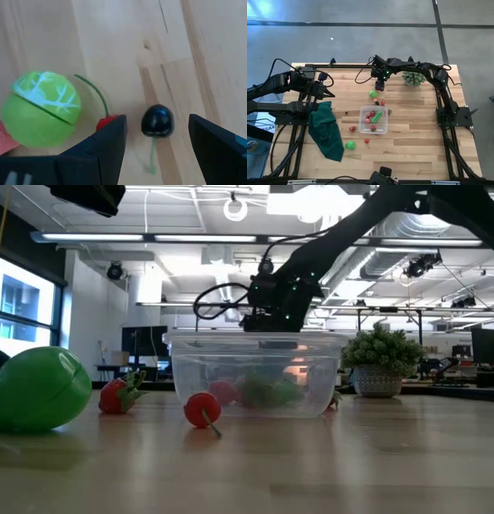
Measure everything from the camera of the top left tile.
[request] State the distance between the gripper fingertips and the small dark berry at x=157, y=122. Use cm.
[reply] approximately 0.9 cm
